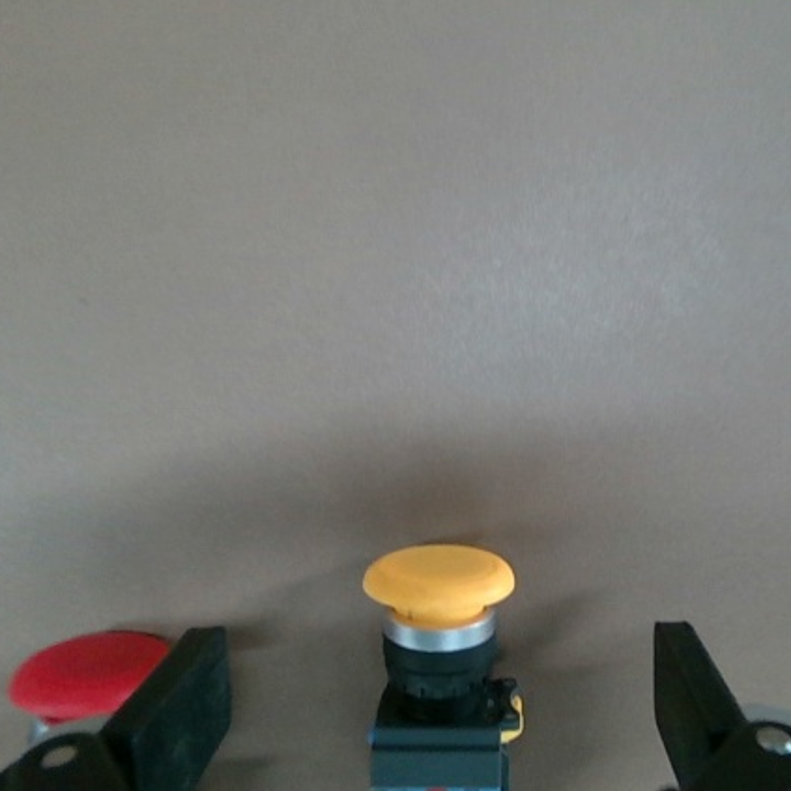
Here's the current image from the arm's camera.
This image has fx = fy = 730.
Suppose the frame were flipped horizontally; would the red button at <83, 674> then be leftward of the yellow button at <438, 582>?
=> No
After rotating the picture a whole turn, is the yellow button at <438, 582> on the left or right of the red button at <83, 674>?
=> Right
